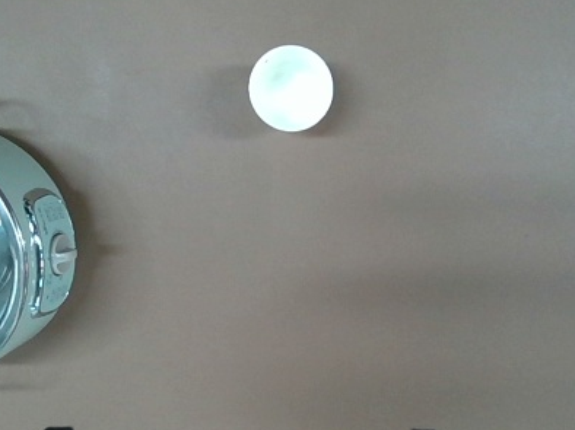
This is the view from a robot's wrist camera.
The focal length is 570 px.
How far is the point at [435, 223] from where the picture was taken? A rough figure will do. ~63 centimetres
How much distance separates the camera from the point at [283, 280]? A rough figure will do. ~63 centimetres
Could you check if the point at [448, 121] is closer to the camera than 140 centimetres? Return a boolean. True
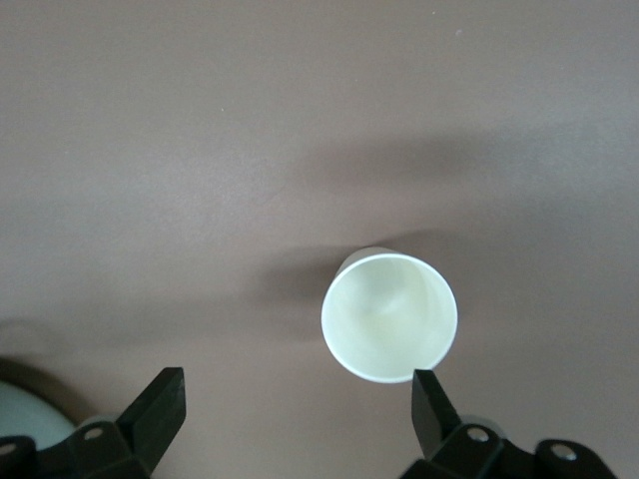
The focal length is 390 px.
How far is the point at [590, 42] from where the picture was taken? A rough figure will do. ~27 centimetres
How much distance separates the camera from the point at [337, 195]? A rough figure will do. ~29 centimetres
Could you check if the point at [354, 154] is closer to the camera than 20 centimetres? Return a boolean. False
